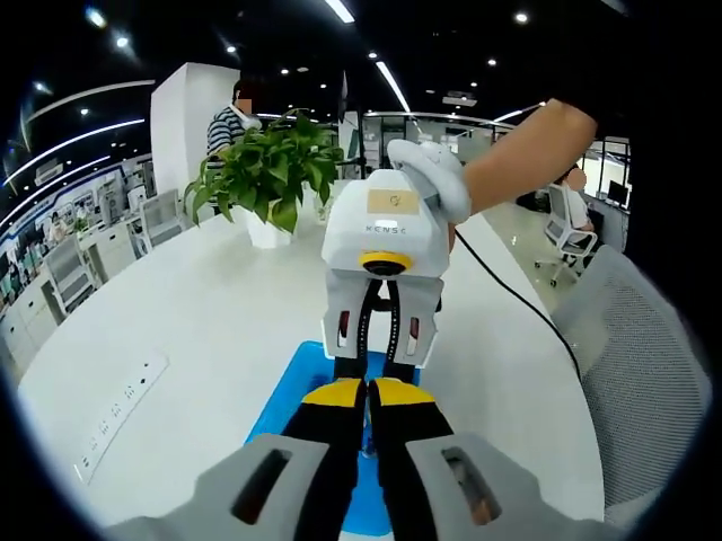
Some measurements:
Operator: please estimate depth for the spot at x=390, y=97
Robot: 453.5 centimeters.
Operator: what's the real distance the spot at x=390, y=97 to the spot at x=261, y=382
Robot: The distance is about 609.3 centimeters.
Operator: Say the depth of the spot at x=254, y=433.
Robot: 14.0 centimeters or so.
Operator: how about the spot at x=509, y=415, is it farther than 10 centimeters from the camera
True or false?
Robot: true
